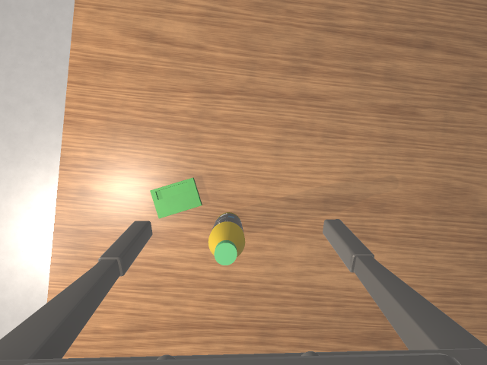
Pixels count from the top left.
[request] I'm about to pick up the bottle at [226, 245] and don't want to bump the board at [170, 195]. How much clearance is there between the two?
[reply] 0.044 meters
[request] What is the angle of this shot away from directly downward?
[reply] 3°
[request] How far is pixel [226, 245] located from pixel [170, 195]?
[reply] 0.227 meters
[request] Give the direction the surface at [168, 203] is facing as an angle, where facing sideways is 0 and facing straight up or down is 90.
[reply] 90°
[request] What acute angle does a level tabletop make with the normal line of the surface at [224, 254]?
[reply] 90°
